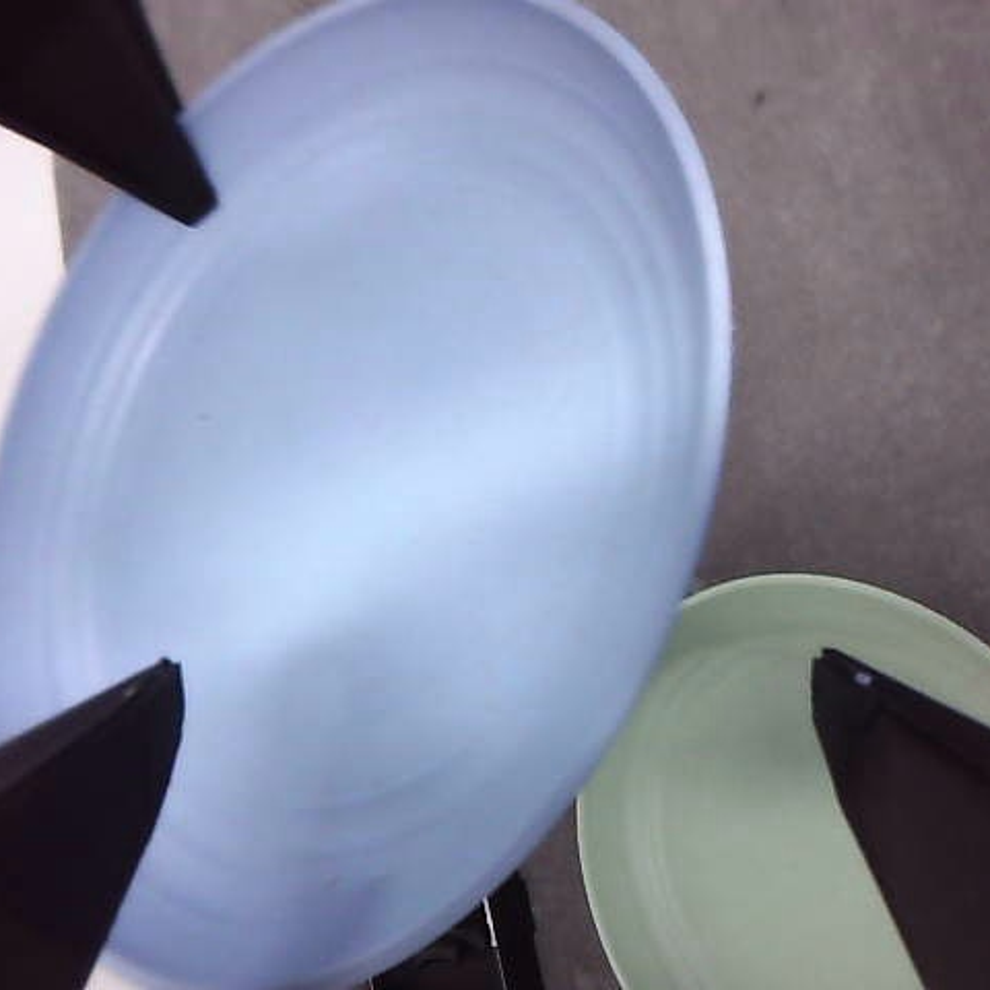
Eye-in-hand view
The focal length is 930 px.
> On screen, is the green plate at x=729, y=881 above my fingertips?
No.
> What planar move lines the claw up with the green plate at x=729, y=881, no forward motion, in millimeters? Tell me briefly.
It needs 89 mm right and 197 mm down.
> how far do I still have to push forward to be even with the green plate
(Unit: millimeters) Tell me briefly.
176 mm forward.
